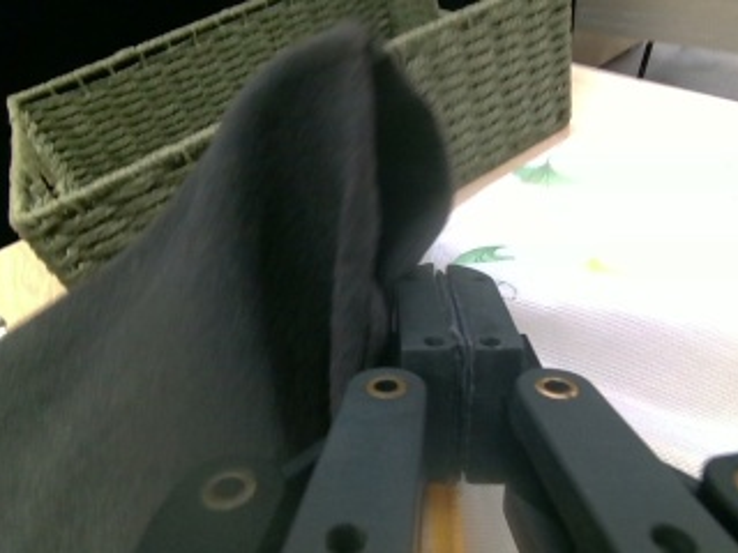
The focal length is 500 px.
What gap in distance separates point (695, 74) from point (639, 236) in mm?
1742

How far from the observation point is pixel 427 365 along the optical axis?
0.257 ft

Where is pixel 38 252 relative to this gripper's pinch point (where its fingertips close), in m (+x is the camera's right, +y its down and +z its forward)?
(-0.183, -0.019, 0.151)

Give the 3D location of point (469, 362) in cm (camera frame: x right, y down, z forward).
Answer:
(1.6, 1.4, 7.8)

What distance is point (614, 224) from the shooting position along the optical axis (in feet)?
1.036

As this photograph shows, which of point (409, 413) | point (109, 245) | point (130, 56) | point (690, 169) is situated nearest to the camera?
point (409, 413)

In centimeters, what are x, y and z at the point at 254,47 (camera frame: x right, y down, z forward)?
(-11.1, -22.5, 49.7)

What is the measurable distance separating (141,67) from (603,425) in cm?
51.0

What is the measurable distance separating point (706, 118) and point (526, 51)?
0.156m

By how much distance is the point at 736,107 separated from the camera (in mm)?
379

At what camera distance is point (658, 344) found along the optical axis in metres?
0.225

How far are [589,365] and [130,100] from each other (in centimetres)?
45.1

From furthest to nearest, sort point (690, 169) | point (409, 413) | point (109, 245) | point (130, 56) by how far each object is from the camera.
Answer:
point (130, 56), point (690, 169), point (109, 245), point (409, 413)

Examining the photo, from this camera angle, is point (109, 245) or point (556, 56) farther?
point (556, 56)

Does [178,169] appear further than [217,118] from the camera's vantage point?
No

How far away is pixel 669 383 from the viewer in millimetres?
218

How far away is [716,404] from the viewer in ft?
0.691

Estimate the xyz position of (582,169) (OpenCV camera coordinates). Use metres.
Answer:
(0.160, -0.080, 0.366)

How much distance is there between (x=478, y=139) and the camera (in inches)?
14.67

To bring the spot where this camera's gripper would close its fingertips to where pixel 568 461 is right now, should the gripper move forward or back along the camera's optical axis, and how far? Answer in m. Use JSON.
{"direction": "back", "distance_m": 0.057}

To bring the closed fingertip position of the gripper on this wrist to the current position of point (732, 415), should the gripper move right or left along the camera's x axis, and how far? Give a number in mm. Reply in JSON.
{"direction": "right", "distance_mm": 142}

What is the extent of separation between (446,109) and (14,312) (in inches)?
14.81

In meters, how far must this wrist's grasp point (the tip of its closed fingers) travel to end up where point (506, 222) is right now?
0.249

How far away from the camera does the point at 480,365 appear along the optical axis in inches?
3.04

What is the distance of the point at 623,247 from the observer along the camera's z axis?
0.299 metres

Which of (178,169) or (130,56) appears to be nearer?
(178,169)

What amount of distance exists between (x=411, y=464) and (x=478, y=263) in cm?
26.8
